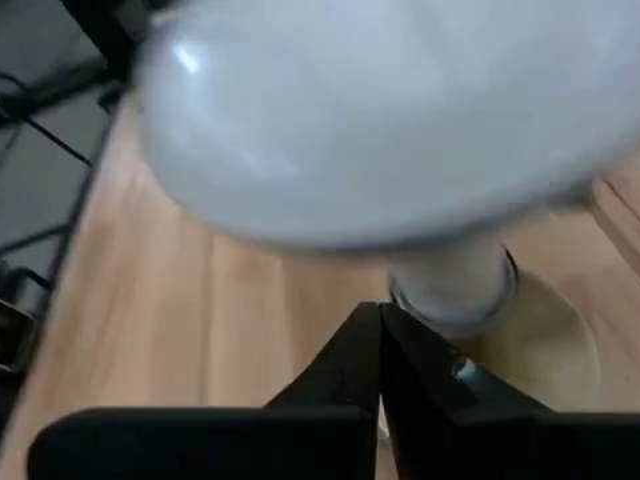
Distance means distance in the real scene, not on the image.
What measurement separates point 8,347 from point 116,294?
7.2cm

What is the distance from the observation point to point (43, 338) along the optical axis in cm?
31.1

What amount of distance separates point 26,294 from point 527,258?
341mm

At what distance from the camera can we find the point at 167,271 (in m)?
0.309

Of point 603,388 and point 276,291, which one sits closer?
point 603,388

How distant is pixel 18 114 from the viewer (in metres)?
0.627

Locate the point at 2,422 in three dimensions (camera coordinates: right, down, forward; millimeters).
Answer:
(-199, 114, 275)

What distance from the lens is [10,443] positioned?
261 millimetres

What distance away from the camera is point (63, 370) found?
0.284 meters

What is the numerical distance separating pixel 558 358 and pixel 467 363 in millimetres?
138

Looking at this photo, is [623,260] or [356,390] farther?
[623,260]

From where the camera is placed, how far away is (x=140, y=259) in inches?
12.92

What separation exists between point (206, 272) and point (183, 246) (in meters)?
0.040

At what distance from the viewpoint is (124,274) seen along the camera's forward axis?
12.79 inches

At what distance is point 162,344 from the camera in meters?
0.268

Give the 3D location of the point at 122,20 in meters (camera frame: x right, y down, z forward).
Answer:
(-0.251, -0.279, 0.556)

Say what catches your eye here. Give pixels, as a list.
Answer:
- dome [416, 107]

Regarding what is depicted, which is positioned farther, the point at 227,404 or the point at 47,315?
the point at 47,315
